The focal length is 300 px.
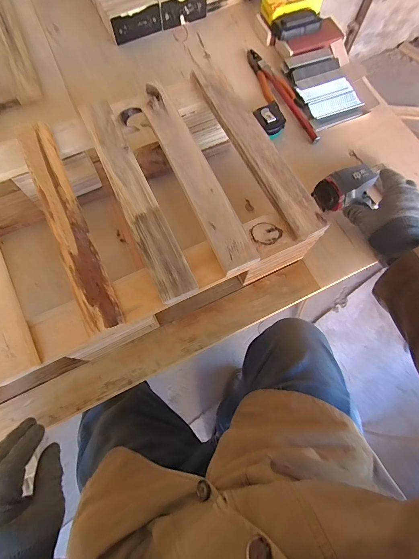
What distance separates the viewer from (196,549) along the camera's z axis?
248 millimetres

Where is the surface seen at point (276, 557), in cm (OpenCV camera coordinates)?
(4.4, 18.3, 19.8)

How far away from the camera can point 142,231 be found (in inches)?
15.84

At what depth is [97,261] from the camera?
393 millimetres

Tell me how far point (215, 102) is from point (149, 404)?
1.841 ft

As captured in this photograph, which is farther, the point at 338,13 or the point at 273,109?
the point at 338,13

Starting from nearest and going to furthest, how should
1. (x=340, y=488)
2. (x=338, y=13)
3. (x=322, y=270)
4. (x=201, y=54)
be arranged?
(x=340, y=488) < (x=322, y=270) < (x=201, y=54) < (x=338, y=13)

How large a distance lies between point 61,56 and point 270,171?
615 mm

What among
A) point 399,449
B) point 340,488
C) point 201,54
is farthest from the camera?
point 399,449

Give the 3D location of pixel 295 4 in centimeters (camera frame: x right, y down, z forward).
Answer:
(18.8, -60.2, 65.7)

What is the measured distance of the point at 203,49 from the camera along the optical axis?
707 millimetres

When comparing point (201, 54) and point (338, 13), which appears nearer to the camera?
point (201, 54)

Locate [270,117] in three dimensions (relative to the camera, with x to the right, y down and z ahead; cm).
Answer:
(12.3, -32.4, 60.1)

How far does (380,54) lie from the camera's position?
4.657ft

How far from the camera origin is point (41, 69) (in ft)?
2.200

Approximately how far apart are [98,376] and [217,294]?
221 millimetres

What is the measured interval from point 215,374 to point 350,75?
2.992 feet

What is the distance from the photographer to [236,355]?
1057 millimetres

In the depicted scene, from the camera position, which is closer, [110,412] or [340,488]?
[340,488]

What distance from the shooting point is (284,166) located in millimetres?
442

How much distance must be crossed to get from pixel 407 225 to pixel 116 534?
561 millimetres

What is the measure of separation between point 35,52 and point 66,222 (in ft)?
1.849

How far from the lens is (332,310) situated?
1131 millimetres
